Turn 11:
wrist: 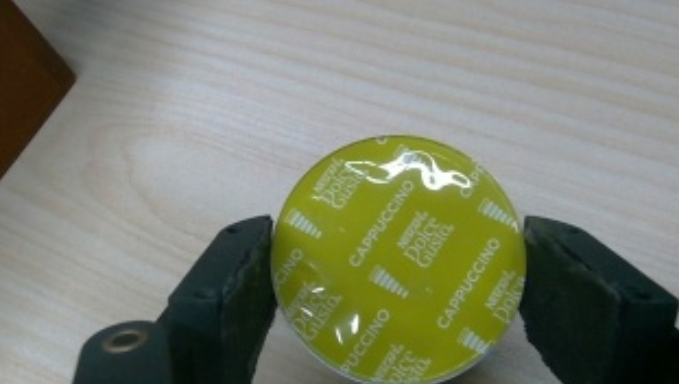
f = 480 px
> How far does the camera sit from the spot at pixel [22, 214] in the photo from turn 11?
14.9 cm
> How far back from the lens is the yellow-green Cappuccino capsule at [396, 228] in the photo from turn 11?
8.6 cm
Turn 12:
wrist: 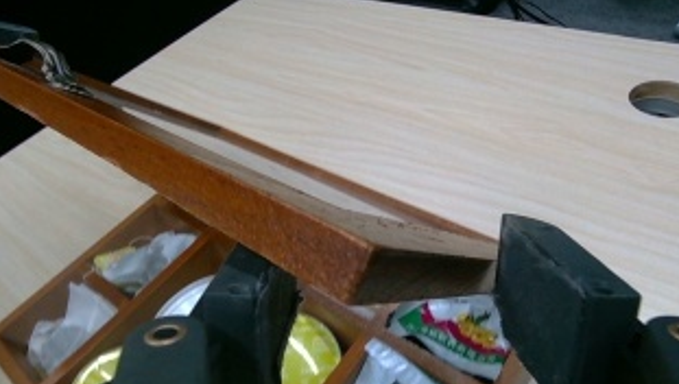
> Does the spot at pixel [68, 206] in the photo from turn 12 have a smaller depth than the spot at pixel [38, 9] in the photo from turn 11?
No
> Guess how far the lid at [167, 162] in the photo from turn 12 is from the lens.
8.5 cm
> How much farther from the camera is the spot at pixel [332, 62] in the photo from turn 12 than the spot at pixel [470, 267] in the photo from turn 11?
42.9 cm
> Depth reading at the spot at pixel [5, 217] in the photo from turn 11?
15.0 cm
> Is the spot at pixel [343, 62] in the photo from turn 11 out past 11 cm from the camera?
Yes
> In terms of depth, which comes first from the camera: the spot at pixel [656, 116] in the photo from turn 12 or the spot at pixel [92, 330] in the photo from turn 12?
The spot at pixel [92, 330] in the photo from turn 12
